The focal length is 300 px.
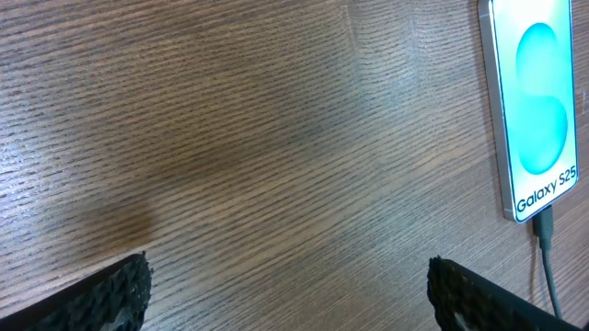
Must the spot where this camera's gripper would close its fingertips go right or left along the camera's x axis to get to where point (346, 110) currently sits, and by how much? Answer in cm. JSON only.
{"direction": "right", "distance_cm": 2.5}

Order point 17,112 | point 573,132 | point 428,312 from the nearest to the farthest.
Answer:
point 17,112 → point 428,312 → point 573,132

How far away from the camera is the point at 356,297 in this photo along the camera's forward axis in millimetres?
156

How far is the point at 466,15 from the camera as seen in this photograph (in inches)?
6.28

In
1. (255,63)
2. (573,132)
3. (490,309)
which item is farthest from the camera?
(573,132)

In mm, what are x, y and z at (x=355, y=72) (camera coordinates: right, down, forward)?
(28, -43, 136)

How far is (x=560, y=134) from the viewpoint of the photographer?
196 mm

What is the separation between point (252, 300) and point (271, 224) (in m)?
0.035

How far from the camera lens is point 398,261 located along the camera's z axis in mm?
164

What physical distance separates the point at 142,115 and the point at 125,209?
1.34 inches

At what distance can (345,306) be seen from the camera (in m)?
0.154

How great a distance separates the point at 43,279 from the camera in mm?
99

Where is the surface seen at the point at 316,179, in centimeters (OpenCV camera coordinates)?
(0.9, 0.6, 13.6)

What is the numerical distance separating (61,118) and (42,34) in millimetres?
25

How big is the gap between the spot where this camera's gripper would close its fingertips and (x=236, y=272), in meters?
0.041

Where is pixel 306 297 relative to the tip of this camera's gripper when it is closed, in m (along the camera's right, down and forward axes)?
(0.006, 0.029, 0.048)

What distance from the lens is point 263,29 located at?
0.384 ft

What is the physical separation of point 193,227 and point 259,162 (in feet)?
0.120

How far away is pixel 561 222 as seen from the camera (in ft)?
0.757

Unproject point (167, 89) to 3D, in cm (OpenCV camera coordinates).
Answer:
(-4.6, -2.8, 10.6)

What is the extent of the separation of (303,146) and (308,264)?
5.6 cm

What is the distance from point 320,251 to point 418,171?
0.225 feet

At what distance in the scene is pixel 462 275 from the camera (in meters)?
0.081

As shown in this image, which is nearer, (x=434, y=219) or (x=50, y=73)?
(x=50, y=73)

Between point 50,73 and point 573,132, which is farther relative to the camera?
point 573,132

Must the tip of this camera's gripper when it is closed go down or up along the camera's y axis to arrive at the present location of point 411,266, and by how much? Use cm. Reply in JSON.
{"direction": "down", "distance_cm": 2.3}

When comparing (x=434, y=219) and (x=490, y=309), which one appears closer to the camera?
(x=490, y=309)
